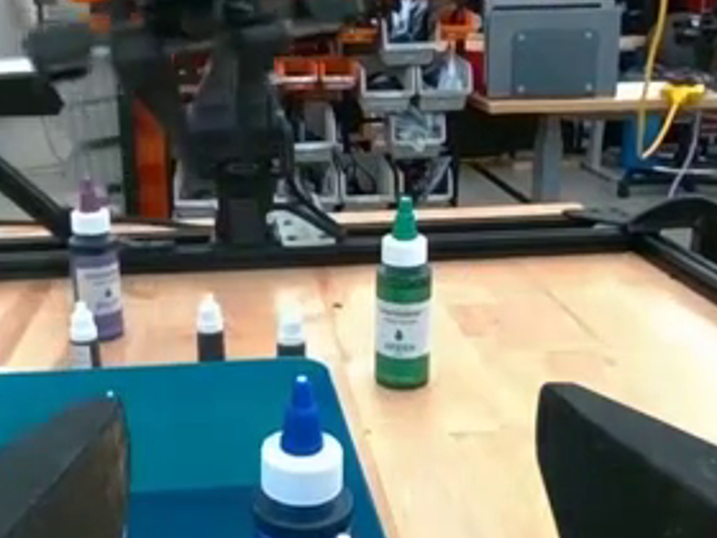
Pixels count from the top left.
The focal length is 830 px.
The picture puts the tray at (177,447) at a depth of 0.42m.
The picture puts the surface at (234,318) at a depth of 0.66m.
The picture puts the surface at (451,267) at a depth of 0.78m.
The picture puts the surface at (93,37) at a depth of 0.42m.
The picture puts the surface at (577,52) at a depth of 2.28m.
The picture puts the surface at (387,29) at a depth of 2.27m.
The distance between the lens and the surface at (395,19) is 2.26m.
The depth at the surface at (521,14) is 2.23m.
